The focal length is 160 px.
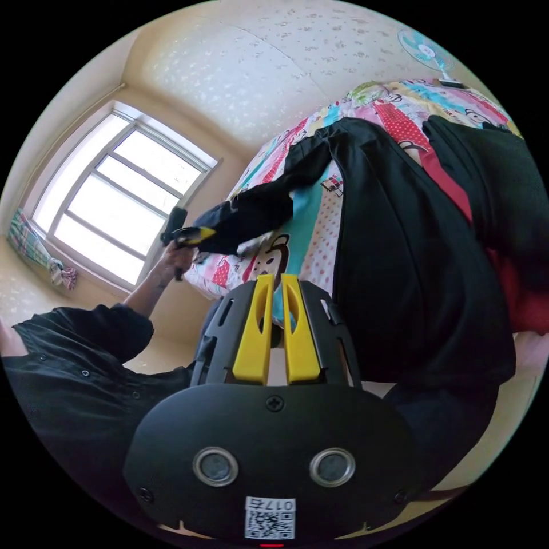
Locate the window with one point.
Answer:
[114, 200]

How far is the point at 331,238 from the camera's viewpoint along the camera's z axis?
0.337 meters

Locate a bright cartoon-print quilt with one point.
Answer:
(394, 106)

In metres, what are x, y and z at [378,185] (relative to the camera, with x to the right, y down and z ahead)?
(0.221, -0.200, 0.259)

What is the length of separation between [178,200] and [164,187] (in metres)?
0.274

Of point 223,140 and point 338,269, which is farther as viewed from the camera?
point 223,140

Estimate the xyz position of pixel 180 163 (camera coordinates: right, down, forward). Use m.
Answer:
(-1.362, -1.694, 1.710)

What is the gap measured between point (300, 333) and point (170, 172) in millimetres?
2632

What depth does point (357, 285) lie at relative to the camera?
228 mm

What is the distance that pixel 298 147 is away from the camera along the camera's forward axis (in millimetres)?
709

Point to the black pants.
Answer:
(400,251)

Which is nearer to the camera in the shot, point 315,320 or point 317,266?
point 315,320

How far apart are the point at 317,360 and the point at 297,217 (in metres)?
0.466

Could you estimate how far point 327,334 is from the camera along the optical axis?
0.074 metres

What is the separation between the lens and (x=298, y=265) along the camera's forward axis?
367mm

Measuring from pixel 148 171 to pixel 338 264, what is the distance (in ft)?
8.528

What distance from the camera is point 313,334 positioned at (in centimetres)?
7.5

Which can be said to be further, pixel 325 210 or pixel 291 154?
pixel 291 154

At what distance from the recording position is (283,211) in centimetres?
46.5

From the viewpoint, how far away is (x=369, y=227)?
24.9 cm
